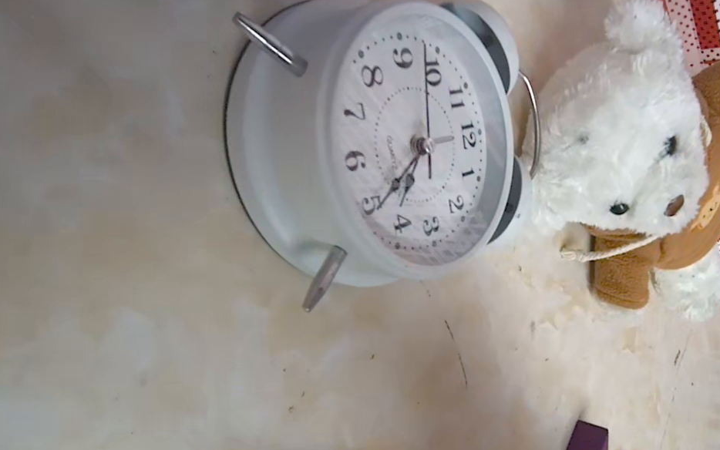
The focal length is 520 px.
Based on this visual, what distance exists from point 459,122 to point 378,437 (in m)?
0.151

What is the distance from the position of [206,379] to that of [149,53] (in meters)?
0.108

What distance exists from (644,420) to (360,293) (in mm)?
395

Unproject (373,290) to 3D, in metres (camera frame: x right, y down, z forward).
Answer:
(0.008, 0.030, 0.260)

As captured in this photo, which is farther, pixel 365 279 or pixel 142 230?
pixel 365 279

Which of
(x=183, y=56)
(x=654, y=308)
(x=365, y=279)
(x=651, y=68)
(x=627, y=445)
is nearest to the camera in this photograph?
(x=183, y=56)

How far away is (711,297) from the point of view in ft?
1.374

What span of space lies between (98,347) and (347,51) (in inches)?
4.76

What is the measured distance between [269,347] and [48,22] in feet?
0.396

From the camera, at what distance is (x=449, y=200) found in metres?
0.230

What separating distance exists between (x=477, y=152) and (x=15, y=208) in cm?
16.1

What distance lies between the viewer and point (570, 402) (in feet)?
1.243

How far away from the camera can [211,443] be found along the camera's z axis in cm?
21.8

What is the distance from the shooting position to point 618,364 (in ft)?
1.402

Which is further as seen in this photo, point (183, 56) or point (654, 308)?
point (654, 308)

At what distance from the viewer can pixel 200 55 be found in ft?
0.700

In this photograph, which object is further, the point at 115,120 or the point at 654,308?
the point at 654,308

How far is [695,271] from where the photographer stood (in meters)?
0.399

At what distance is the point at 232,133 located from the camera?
21.4 cm

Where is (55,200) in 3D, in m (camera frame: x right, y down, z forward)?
(-0.086, -0.005, 0.190)

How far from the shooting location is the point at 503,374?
326mm

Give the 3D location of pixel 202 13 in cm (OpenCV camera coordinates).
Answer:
(-5.0, -6.8, 21.3)

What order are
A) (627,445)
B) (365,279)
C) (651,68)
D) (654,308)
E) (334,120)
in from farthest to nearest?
(654,308) > (627,445) > (651,68) > (365,279) > (334,120)
